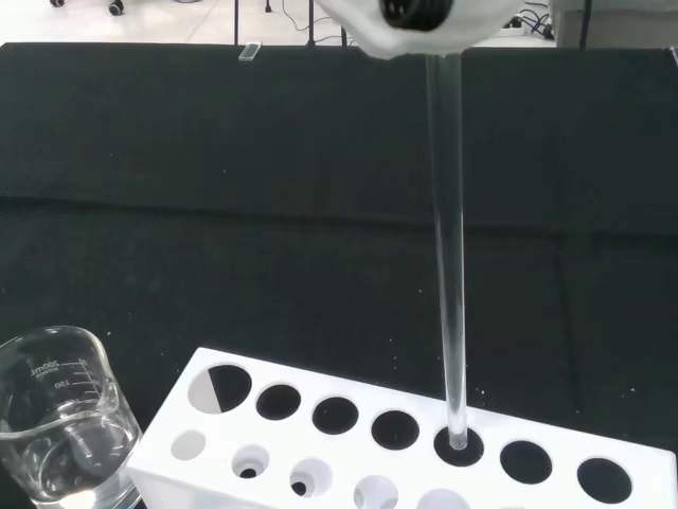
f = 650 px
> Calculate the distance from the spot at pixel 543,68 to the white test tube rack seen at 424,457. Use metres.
Around 0.575 metres.
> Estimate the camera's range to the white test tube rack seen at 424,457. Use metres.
About 0.282 metres from the camera.
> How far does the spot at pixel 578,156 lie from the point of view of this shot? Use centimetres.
60.4 centimetres, roughly.
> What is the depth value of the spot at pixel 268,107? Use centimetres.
That's 70.6 centimetres.
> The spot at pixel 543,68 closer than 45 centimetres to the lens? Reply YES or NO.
NO
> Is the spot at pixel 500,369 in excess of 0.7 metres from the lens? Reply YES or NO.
NO
